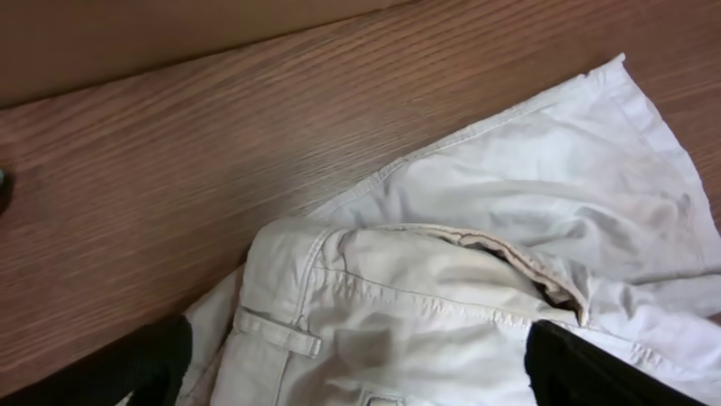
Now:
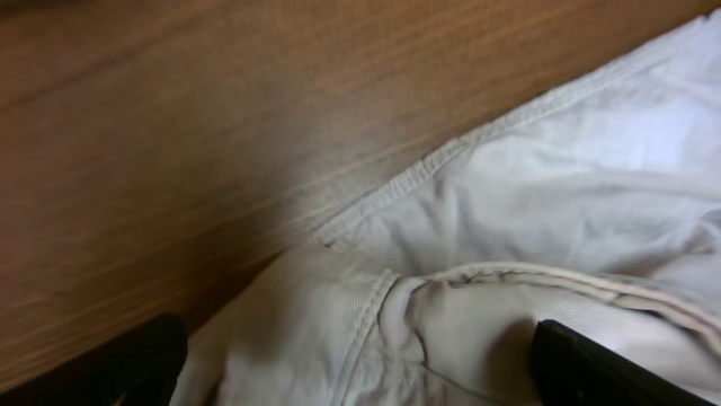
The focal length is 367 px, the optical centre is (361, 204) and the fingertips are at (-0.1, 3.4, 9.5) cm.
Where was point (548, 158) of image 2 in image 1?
[464, 170]
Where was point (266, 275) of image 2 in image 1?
[264, 229]
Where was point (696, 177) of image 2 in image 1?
[581, 186]
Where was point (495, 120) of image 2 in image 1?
[429, 144]
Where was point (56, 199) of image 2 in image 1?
[142, 191]
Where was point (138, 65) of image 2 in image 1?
[193, 108]
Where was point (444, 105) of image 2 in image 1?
[395, 134]
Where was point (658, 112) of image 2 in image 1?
[545, 139]
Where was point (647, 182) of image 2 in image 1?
[538, 188]
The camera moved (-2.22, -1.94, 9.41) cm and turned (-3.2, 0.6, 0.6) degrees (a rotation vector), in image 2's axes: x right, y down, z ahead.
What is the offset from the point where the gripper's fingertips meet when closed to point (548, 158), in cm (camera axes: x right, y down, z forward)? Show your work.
Same point in image 1: (464, 170)
Lens distortion: small
With the camera's turn undone = (464, 170) rotated by (3.2, -0.6, -0.6) degrees = (460, 148)
Shift in x = 460 − 548 = -88 px
Pixels from centre = 460 − 361 = 99 px
Depth = (focal length × move right − pixels from centre × move ahead) ÷ shift = (367 × (-2.22) − 99 × 9.41) ÷ (-88) = (-814.74 − 931.59) ÷ (-88) = -1746.33 ÷ (-88) = 19.8 cm
Right of the camera = (x − centre x) × depth ÷ focal length = (548 − 361) × 19.8 ÷ 367 = 10.1 cm
Down from the camera = (y − centre y) × depth ÷ focal length = (158 − 204) × 19.8 ÷ 367 = -2.5 cm
From the fingertips = (right, down, depth) − fingertips = (10.1, -2.5, 19.8) − (-0.1, 3.4, 9.5) = (10.2, -5.9, 10.3) cm
Would the fingertips close on that exact spot? no
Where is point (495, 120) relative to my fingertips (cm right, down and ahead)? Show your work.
Same point in image 1: (429, 144)
Lens distortion: small
With the camera's turn undone = (429, 144) rotated by (3.2, -0.6, -0.6) degrees = (425, 122)
Shift in x = 425 − 495 = -70 px
Pixels from centre = 425 − 361 = 64 px
Depth = (focal length × move right − pixels from centre × move ahead) ÷ shift = (367 × (-2.22) − 64 × 9.41) ÷ (-70) = (-814.74 − 602.24) ÷ (-70) = -1416.98 ÷ (-70) = 20.2 cm
Right of the camera = (x − centre x) × depth ÷ focal length = (495 − 361) × 20.2 ÷ 367 = 7.4 cm
Down from the camera = (y − centre y) × depth ÷ focal length = (120 − 204) × 20.2 ÷ 367 = -4.6 cm
From the fingertips = (right, down, depth) − fingertips = (7.4, -4.6, 20.2) − (-0.1, 3.4, 9.5) = (7.5, -8.0, 10.7) cm
Would the fingertips close on that exact spot? no
